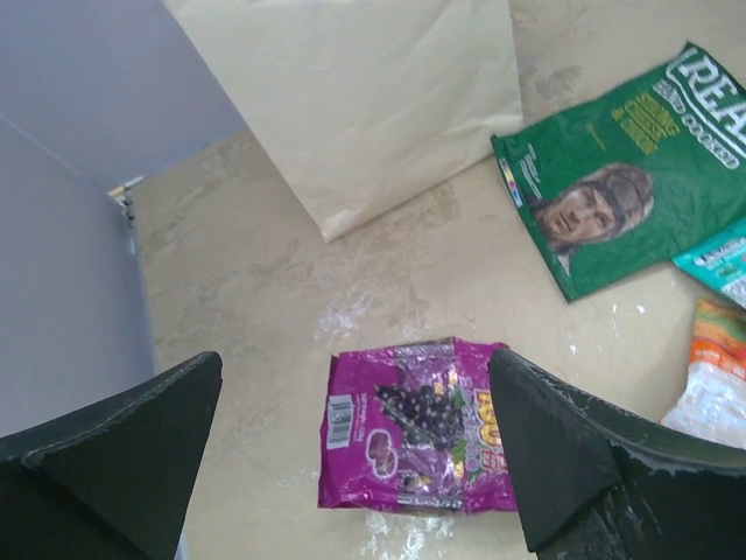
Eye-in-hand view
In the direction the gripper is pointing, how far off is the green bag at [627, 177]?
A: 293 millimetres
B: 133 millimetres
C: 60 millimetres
A
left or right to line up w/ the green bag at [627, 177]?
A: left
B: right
B
